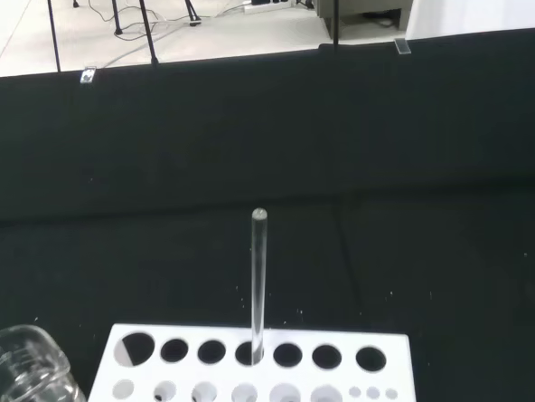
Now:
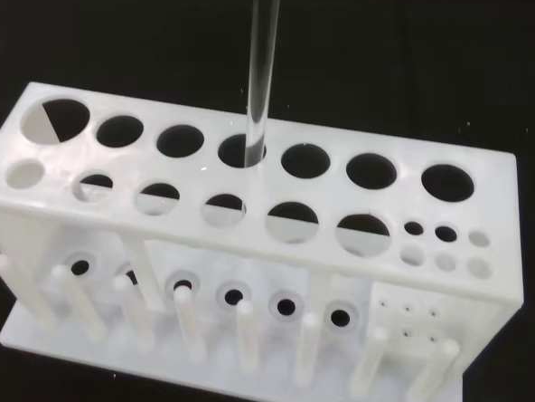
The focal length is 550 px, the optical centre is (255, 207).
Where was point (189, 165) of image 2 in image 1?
[219, 367]
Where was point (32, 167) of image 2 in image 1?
[126, 384]
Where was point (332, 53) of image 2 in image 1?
[296, 249]
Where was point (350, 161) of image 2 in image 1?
[313, 351]
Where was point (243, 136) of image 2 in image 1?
[249, 343]
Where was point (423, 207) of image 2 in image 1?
[358, 377]
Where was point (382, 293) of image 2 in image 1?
out of view
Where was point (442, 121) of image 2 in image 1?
[376, 292]
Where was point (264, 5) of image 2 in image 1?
[254, 299]
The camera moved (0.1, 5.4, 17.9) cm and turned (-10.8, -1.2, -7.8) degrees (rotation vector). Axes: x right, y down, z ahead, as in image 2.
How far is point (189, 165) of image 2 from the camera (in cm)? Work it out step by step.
Match in image 1: (219, 367)
Lens distortion: small
Without the rotation = (219, 367) rotated by (10.8, 1.2, 7.8) degrees = (218, 254)
Shift in y = 254 - 165 = 89 px
Pixels from centre = 254 - 207 = 47 px
Depth = (focal length * move down - pixels from centre * move ahead) / shift = (550 * 5.4 - 47 * 17.9) / 89 = (2970 - 841.3) / 89 = 2128.7 / 89 = 23.9 cm
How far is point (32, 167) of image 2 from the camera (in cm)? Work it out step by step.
Match in image 1: (126, 384)
Lens distortion: small
Without the rotation = (126, 384) rotated by (10.8, 1.2, 7.8) degrees = (128, 257)
Shift in x = 128 - 32 = 96 px
Pixels from centre = 128 - 255 = -127 px
Depth = (focal length * move right - pixels from centre * move ahead) / shift = (550 * 0.1 - (-127) * 17.9) / 96 = (55 - (-2273.3)) / 96 = 2328.3 / 96 = 24.3 cm
